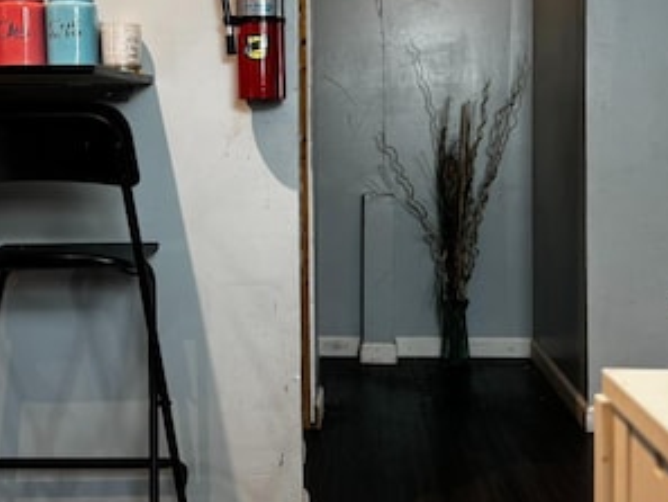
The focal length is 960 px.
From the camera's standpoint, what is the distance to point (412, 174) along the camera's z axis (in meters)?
4.53

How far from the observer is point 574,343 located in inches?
144

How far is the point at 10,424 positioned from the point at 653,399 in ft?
6.06

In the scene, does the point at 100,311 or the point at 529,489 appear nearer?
the point at 100,311

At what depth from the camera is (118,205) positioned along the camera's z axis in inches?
91.0

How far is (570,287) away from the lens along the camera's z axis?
12.4 ft

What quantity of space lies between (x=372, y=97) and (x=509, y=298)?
1.14 metres

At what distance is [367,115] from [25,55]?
2553mm

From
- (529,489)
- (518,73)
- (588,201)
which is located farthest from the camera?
(518,73)

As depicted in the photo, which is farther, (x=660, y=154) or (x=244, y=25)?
(x=660, y=154)

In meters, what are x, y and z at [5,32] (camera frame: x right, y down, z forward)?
(-0.73, -0.49, 2.09)

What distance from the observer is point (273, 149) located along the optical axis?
2303 mm

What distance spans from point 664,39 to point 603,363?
3.78 ft

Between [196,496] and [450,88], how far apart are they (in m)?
2.64

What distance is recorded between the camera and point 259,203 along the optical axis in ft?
7.60

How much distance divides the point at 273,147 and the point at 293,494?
84cm

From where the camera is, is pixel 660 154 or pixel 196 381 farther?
pixel 660 154

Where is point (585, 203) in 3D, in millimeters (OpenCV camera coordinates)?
(891, -171, 3439)

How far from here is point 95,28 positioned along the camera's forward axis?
217cm

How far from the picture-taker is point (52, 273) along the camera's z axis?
2328mm

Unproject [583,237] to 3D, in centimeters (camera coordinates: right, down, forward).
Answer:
(89, -5, 348)

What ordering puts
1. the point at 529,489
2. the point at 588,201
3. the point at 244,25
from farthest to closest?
the point at 588,201, the point at 529,489, the point at 244,25

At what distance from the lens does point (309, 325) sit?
3.23 metres
